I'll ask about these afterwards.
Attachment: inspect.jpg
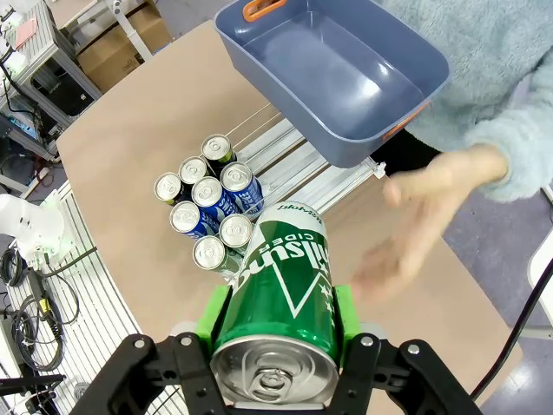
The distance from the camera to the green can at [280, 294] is 4.3 inches.
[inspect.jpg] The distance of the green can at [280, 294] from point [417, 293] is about 20.4 inches.
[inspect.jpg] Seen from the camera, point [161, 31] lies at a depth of 64.9 inches.
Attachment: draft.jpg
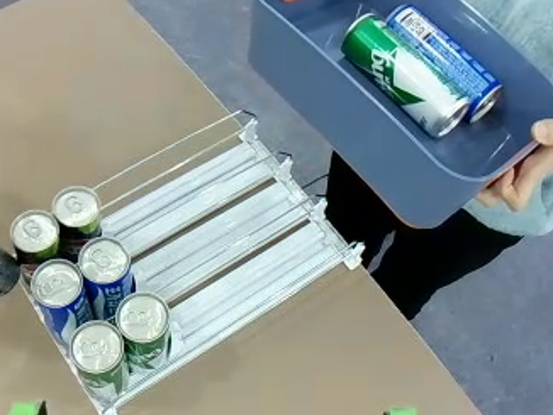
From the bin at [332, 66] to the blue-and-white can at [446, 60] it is 5.2 inches.
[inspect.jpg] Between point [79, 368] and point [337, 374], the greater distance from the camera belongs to point [79, 368].
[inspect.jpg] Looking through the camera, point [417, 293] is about 21.1 inches away.
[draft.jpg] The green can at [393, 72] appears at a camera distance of 23.5 inches.
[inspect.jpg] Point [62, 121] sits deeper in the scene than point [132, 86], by 31.8 inches.
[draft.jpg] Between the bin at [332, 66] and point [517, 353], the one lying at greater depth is point [517, 353].
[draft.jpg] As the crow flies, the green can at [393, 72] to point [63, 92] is 19.5 inches.
